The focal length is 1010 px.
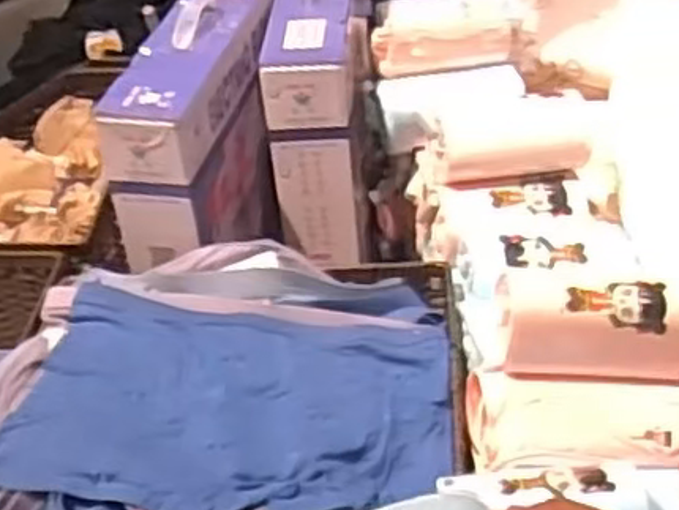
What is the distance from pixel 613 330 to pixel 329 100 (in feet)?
1.294

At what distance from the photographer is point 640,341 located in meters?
0.838

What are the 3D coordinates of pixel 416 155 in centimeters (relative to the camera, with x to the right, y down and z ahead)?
(8.5, -10.8, 110.9)

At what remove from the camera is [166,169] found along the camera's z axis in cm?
99.5

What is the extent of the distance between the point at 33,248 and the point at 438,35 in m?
0.496

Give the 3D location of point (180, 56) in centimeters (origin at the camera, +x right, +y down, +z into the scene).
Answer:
(-16.6, -20.8, 108.2)

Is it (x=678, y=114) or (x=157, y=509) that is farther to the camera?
(x=678, y=114)

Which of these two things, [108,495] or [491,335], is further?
[491,335]

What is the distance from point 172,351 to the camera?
92.2cm

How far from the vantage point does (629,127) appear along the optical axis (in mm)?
1237

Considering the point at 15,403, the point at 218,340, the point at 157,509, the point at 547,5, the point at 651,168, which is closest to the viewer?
the point at 157,509

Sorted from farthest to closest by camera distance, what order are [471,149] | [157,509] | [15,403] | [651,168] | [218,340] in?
[651,168] > [471,149] > [218,340] > [15,403] > [157,509]

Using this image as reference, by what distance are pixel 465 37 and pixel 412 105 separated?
0.110 metres

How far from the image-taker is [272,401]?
0.884 meters

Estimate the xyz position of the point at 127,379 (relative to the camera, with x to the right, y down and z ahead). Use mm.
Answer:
(-183, 109, 877)

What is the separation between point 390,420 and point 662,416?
0.237m

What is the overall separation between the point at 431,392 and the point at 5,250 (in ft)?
1.661

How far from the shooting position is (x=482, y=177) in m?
1.056

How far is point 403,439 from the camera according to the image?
2.930 ft

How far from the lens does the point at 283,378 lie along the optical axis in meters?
0.908

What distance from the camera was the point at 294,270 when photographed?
39.52 inches

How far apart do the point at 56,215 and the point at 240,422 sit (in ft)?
1.434

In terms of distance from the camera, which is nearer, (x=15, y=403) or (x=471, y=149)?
(x=15, y=403)
